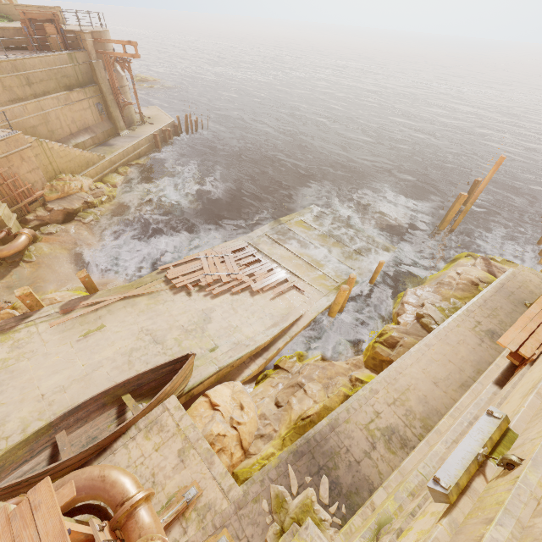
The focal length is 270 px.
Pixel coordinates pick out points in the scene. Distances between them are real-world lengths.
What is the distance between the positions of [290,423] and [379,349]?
15.6 ft

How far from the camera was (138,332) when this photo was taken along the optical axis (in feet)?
32.6

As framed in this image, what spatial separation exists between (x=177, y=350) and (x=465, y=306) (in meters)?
11.1

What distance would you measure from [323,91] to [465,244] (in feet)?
174

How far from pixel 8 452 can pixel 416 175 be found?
110 feet

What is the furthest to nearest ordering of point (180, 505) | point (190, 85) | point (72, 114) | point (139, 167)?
1. point (190, 85)
2. point (139, 167)
3. point (72, 114)
4. point (180, 505)

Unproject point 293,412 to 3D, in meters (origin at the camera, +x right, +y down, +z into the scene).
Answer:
(0.67, 4.24, 8.09)

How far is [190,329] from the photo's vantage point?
10.5 m

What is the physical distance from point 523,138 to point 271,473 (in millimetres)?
57984

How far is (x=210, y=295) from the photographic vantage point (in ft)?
40.3

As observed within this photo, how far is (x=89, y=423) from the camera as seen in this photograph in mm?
7258

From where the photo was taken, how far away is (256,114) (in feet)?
136

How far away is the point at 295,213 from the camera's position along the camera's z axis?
19672 millimetres

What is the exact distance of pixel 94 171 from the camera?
19.6 m

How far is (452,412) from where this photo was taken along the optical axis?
23.1 feet

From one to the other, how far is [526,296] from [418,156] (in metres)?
27.7

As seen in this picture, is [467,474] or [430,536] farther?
[467,474]

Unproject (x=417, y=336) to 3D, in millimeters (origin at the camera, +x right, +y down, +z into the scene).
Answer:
(5833, 2621, 10820)

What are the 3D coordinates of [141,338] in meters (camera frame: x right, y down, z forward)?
(-4.66, 2.43, 9.77)

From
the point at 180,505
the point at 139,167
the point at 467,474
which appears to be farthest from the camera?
the point at 139,167

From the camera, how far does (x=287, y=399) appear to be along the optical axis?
8781mm

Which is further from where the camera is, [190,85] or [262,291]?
[190,85]

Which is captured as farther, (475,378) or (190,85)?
(190,85)
